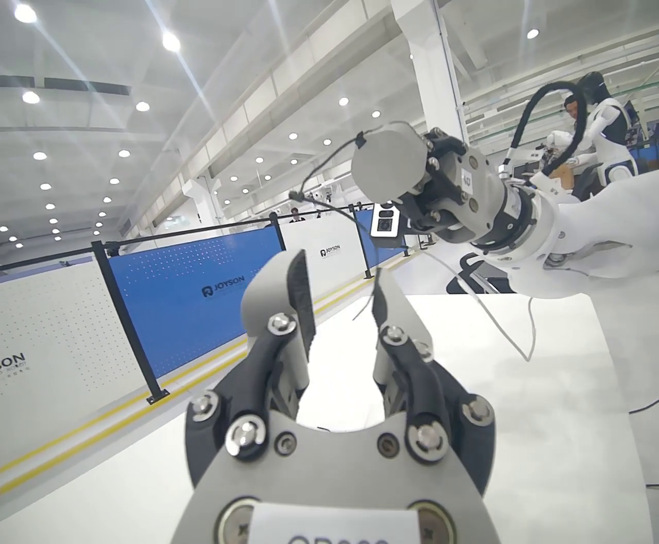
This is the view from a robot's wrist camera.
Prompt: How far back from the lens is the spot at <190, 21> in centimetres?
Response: 352 cm

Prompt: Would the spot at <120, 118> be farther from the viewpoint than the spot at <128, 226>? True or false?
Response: false

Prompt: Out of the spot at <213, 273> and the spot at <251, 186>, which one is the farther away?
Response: the spot at <251, 186>

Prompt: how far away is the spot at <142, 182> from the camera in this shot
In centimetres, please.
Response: 562 cm

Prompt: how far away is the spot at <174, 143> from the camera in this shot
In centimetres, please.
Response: 500 cm

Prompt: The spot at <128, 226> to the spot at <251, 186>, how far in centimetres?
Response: 346 cm

